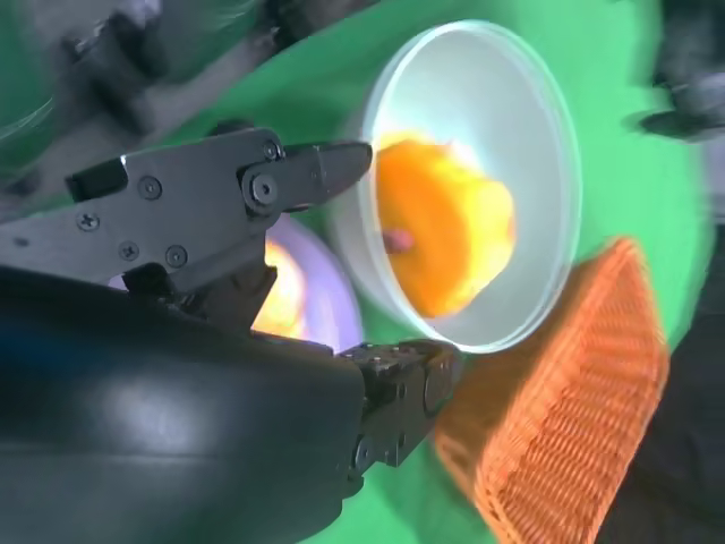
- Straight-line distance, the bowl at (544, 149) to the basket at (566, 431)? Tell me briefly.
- Estimated: 0.295 m.
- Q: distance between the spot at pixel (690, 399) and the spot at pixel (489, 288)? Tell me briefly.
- ~0.796 m
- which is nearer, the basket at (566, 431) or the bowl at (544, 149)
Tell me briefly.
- Looks like the bowl.
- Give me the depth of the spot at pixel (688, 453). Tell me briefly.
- Looks like 0.800 m.
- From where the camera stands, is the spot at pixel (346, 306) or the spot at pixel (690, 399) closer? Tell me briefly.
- The spot at pixel (346, 306) is nearer.
